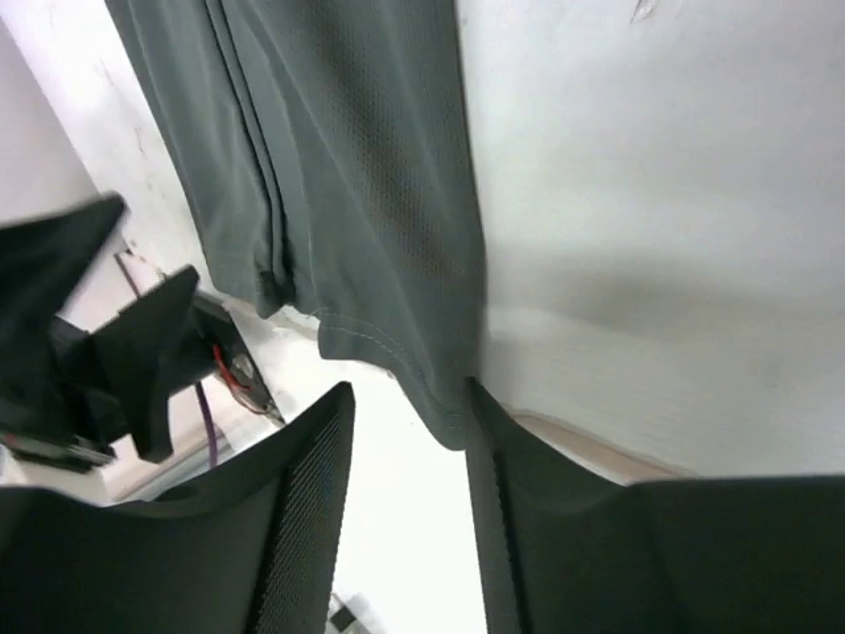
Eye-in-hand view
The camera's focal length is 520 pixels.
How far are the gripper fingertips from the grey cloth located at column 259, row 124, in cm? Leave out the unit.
12.6

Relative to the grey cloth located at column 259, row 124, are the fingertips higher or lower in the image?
lower

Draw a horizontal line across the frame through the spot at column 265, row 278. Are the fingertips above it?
no

